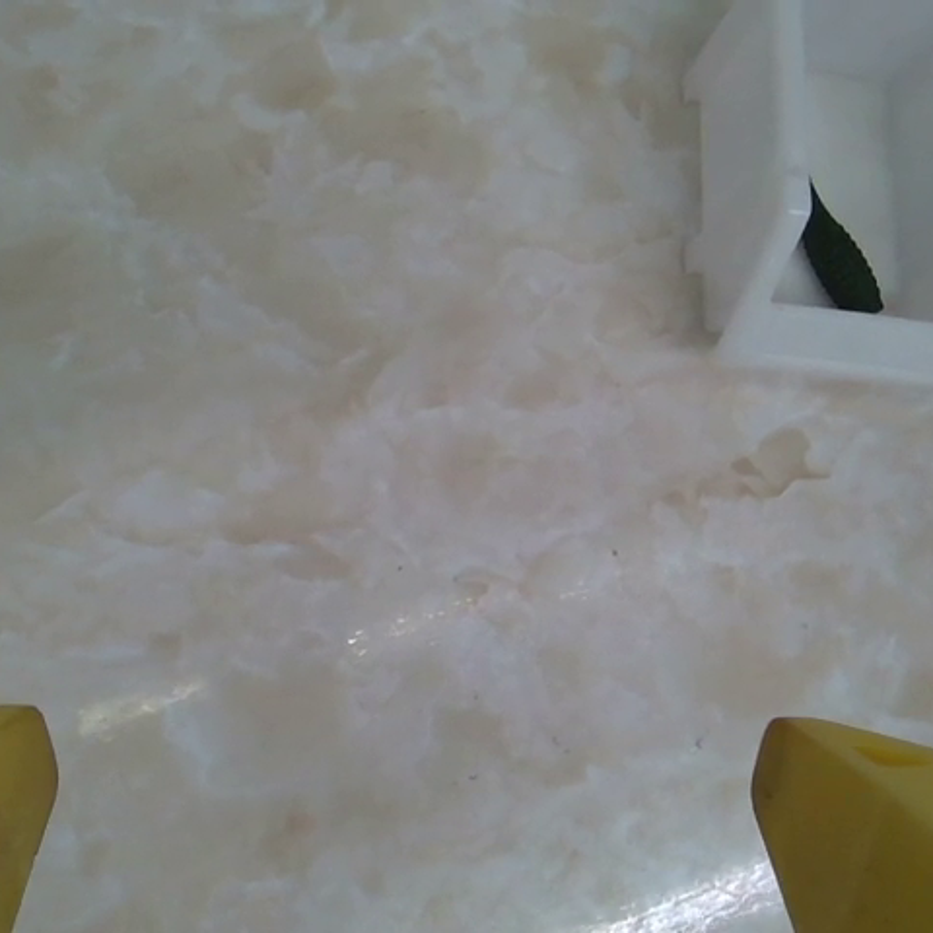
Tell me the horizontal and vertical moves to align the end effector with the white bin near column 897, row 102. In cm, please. Right by 24.8 cm / up by 7.3 cm.
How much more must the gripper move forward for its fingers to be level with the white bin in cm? 35.6 cm.
